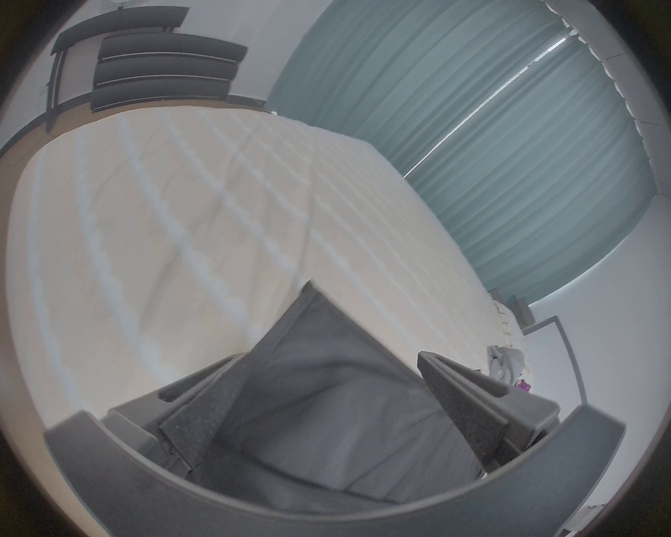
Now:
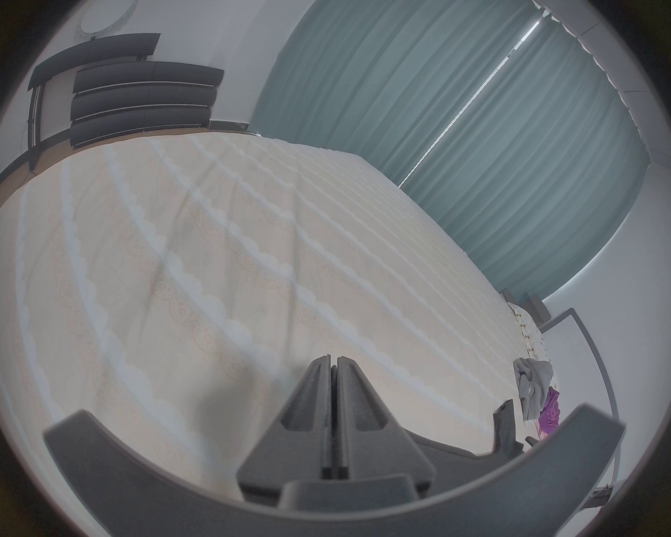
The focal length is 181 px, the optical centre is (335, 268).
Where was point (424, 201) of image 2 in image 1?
[426, 194]
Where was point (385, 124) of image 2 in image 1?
[399, 116]
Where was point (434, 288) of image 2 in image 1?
[418, 261]
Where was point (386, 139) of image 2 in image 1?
[398, 131]
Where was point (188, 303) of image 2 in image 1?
[240, 223]
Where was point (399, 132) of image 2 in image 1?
[411, 125]
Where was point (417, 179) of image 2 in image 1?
[422, 172]
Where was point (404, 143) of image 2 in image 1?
[414, 137]
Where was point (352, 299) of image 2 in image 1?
[348, 246]
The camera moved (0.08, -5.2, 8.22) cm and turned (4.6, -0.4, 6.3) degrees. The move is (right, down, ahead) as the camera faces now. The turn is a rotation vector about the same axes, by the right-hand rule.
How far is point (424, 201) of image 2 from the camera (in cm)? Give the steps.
Match in image 1: (426, 194)
Lens distortion: too large to triangulate
Depth by eye ≈ 129.5 cm
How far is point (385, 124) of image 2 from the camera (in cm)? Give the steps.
Match in image 1: (399, 116)
Lens distortion: too large to triangulate
Depth by eye ≈ 117.2 cm
